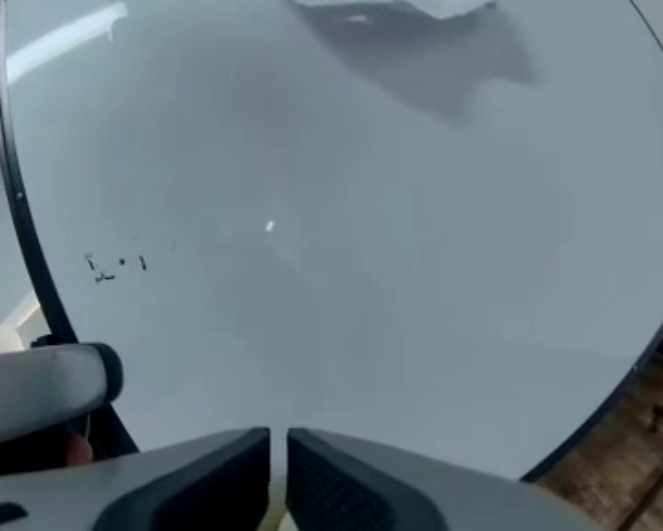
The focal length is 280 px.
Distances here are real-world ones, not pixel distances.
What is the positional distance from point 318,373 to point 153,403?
0.118 m

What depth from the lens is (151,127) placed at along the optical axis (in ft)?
0.533

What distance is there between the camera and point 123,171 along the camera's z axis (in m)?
0.157

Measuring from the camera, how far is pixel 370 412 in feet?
0.589

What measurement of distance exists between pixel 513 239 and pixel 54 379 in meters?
0.282

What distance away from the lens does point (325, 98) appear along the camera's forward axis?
7.37 inches

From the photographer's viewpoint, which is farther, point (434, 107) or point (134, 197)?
point (434, 107)

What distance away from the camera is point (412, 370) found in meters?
0.187

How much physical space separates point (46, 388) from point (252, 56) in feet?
0.774

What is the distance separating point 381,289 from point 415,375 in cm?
6.6

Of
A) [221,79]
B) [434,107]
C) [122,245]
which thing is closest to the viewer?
[122,245]

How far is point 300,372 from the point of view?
0.564 feet

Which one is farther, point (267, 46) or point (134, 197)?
point (267, 46)

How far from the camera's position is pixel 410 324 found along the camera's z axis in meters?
0.188

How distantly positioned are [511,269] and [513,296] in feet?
0.069

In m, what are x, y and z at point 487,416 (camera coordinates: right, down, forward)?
(0.131, 0.115, 0.198)

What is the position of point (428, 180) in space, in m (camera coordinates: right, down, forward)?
(0.070, -0.060, 0.197)

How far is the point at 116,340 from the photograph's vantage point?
0.148 meters

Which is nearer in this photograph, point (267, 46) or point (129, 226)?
point (129, 226)

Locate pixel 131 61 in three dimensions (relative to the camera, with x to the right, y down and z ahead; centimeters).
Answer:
(-14.7, -17.0, 16.1)

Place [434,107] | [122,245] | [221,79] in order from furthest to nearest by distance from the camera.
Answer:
1. [434,107]
2. [221,79]
3. [122,245]

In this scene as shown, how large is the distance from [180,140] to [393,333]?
196mm

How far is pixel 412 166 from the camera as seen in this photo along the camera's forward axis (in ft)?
0.642
